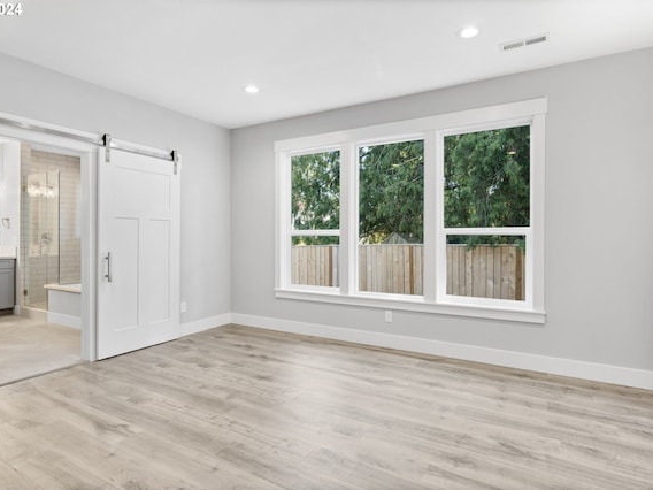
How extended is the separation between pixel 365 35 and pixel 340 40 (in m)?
0.20

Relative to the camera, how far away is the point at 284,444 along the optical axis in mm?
2309

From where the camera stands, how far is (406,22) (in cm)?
276

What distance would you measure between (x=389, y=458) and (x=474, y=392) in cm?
120

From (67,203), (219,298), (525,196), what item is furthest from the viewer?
(67,203)

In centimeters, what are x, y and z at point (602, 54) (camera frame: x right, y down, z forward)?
(233, -160, 319)

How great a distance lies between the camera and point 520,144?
3.71 metres

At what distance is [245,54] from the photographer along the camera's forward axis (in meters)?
3.29

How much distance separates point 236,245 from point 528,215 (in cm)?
378

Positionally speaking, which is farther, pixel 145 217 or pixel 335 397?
pixel 145 217

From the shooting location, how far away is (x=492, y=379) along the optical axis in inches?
131

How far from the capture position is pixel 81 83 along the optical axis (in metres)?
3.88

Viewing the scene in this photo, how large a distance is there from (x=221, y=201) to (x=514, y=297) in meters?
3.91

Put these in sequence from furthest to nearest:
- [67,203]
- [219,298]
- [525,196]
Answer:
[67,203], [219,298], [525,196]

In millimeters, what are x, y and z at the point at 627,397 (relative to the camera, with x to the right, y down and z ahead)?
(2321, 1175, 2917)

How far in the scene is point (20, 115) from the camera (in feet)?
11.2

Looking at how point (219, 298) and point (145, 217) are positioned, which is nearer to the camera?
point (145, 217)

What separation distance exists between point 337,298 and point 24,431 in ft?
9.93

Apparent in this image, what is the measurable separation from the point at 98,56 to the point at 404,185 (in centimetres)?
314

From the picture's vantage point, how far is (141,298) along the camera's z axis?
4389 mm

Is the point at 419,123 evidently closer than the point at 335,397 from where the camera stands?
No

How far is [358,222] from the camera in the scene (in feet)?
15.3

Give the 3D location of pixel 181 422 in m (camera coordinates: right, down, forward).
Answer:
(-0.97, 1.18, 2.61)
